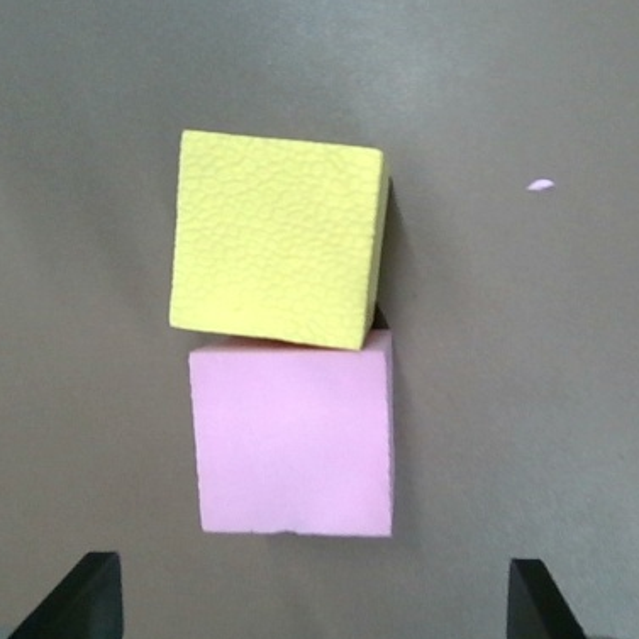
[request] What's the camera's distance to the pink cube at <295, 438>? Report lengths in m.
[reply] Approximately 0.208 m.
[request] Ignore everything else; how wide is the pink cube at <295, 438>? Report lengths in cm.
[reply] Approximately 6.3 cm.
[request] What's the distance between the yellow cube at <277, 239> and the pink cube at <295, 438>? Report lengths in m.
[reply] Approximately 0.062 m.
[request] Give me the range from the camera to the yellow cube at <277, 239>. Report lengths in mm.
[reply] Approximately 198 mm.
